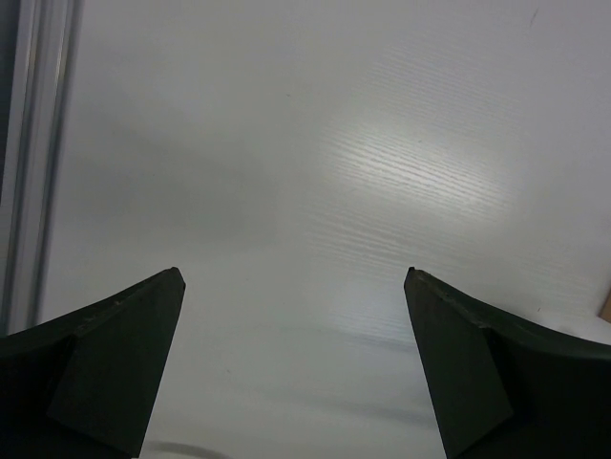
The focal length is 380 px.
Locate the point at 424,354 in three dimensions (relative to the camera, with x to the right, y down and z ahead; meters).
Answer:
(0.039, 0.042, 0.125)

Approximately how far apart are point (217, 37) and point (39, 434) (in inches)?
11.12

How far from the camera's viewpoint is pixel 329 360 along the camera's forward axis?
1.200ft

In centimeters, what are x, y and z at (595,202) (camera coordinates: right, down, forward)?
(27.3, -2.6, 35.3)

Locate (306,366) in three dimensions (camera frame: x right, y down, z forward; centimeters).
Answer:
(-0.2, 13.3, 36.5)

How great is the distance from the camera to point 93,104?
286mm

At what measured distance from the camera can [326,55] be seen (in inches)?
11.61

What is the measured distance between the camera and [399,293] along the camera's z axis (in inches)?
13.97

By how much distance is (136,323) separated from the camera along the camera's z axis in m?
0.109

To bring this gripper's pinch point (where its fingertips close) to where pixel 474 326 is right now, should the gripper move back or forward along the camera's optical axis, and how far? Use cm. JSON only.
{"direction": "back", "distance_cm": 6.2}

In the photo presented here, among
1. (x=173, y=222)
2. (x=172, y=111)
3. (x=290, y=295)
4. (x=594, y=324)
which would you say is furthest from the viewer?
(x=594, y=324)

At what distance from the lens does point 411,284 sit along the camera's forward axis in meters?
0.139

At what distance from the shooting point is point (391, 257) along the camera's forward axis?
13.57 inches

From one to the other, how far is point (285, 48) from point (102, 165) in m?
0.173

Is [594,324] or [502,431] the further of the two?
[594,324]

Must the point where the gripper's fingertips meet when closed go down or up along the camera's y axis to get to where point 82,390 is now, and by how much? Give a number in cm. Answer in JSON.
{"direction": "down", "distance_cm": 1.8}

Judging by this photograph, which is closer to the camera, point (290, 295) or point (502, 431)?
point (502, 431)

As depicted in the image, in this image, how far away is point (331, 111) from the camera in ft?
1.004

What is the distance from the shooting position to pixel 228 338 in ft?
1.142

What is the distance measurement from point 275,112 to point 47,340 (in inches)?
10.02

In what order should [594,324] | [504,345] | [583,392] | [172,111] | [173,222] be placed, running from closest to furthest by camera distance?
1. [583,392]
2. [504,345]
3. [172,111]
4. [173,222]
5. [594,324]

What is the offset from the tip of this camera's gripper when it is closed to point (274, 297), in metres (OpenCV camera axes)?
(-0.025, 0.044, 0.193)

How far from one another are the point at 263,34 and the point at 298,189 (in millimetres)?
123

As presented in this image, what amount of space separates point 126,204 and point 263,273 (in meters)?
0.128

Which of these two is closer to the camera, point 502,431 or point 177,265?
point 502,431

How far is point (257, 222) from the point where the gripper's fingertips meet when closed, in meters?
0.180

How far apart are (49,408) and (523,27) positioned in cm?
38.3
